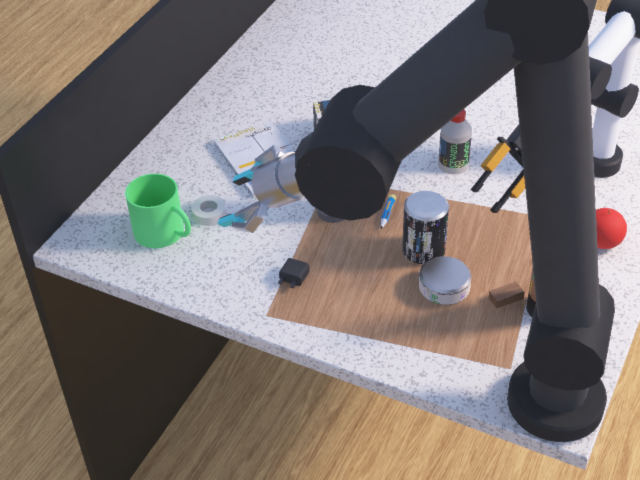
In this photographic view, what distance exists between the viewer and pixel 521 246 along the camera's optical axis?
1.84 meters

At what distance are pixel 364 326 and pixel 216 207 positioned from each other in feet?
1.26

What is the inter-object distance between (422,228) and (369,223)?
162 millimetres

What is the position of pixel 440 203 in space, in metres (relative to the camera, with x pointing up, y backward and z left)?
(0.060, -1.757, -0.199)

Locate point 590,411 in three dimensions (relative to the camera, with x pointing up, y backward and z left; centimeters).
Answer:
(-24.8, -154.1, -39.2)

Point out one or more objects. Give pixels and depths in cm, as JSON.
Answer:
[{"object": "plug", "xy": [293, 272], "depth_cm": 177.2}, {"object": "mug", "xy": [156, 219], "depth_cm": 181.0}]

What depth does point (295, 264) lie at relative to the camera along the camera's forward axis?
1785 mm

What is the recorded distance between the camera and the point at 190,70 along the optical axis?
2.17 metres

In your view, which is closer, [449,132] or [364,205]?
[364,205]

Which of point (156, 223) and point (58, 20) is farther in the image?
point (58, 20)

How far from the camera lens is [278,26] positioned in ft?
7.71

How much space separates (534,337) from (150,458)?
133.4 centimetres

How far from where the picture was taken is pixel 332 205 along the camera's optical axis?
1226mm

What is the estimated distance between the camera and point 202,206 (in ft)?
6.29

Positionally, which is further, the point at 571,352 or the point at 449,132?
the point at 449,132

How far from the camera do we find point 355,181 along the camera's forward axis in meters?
1.19

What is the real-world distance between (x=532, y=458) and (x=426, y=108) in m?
1.52

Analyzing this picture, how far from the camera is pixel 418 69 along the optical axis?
1161 mm
